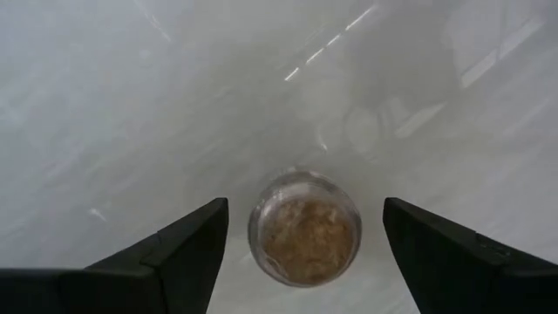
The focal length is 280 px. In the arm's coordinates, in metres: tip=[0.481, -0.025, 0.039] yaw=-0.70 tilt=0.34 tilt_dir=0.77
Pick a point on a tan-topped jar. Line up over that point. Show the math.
Tan-topped jar: pixel (304, 228)
Where the gripper would land: (307, 209)
Offset right in the picture: about -0.003 m
Offset up in the picture: about -0.004 m
Picture right, in the arm's axes = (cos(yaw), sin(yaw)) = (cos(-0.70), sin(-0.70)) = (0.765, -0.644)
Picture up, in the arm's axes = (-sin(yaw), cos(yaw)) = (0.644, 0.765)
Move = offset right * picture right + offset up * picture up = -0.003 * (0.765, -0.644) + (-0.004) * (0.644, 0.765) = (-0.005, -0.001) m
Goal = tip + move = (0.481, -0.025) + (-0.005, -0.001) = (0.476, -0.026) m
Distance to move = sqrt((-0.005)^2 + (-0.001)^2) = 0.005 m
Lined up before the move (within 0.02 m)? 0.005 < 0.02, so yes
